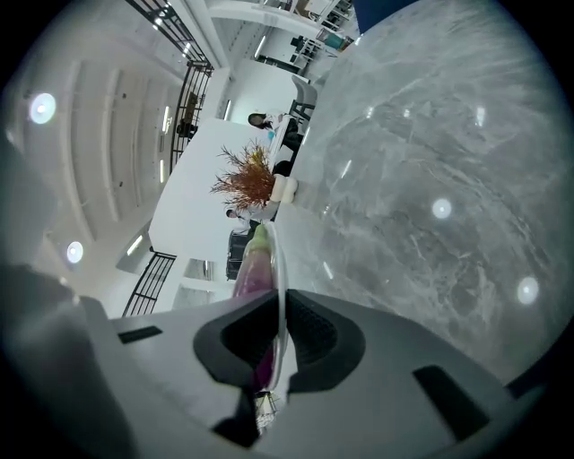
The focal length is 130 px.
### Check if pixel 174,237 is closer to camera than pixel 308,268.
no

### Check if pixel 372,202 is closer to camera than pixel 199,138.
yes

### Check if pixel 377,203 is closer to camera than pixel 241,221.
yes

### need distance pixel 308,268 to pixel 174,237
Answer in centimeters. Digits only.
463.5

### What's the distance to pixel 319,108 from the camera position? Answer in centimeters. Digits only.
40.8

